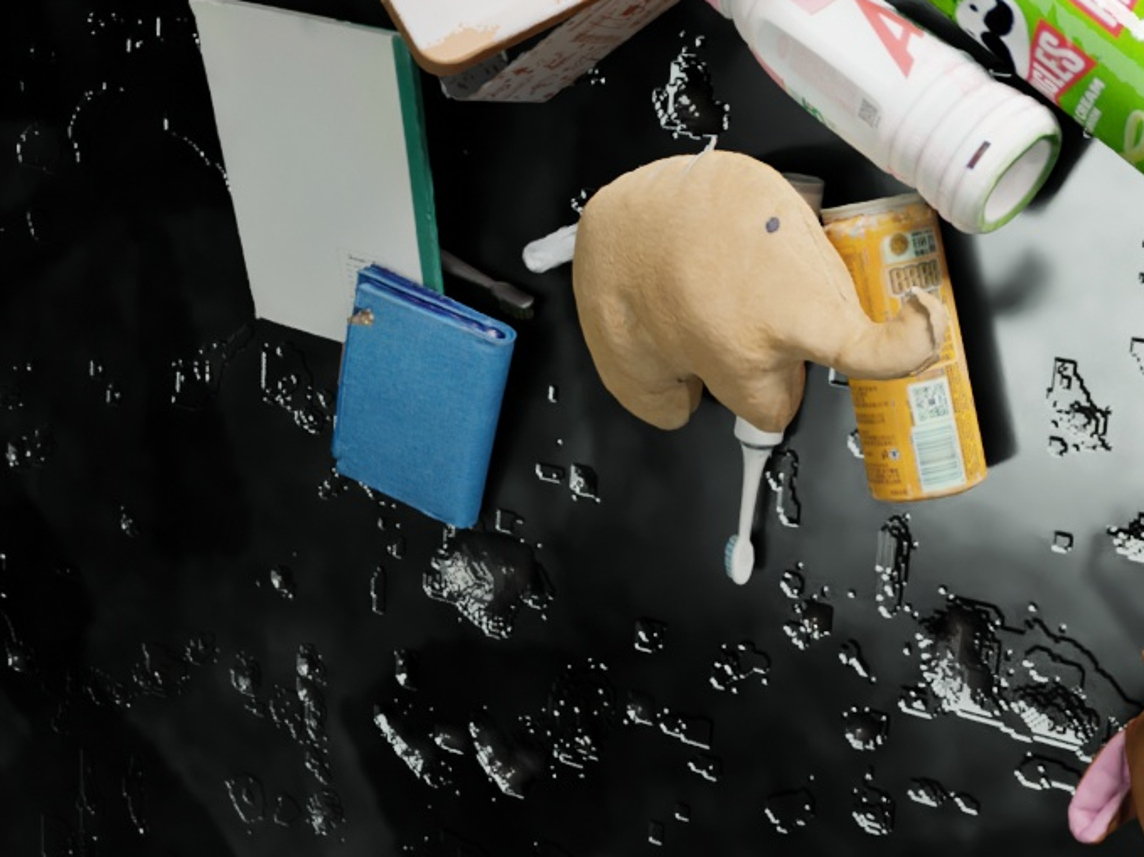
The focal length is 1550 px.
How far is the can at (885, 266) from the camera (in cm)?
75.2
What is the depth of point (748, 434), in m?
0.79
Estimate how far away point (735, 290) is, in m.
0.70
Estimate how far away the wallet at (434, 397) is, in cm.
88.9
